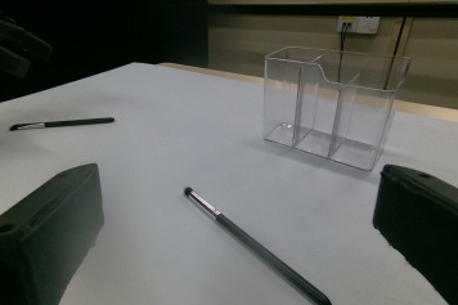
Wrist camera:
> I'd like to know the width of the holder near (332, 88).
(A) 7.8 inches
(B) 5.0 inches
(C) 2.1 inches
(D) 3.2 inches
B
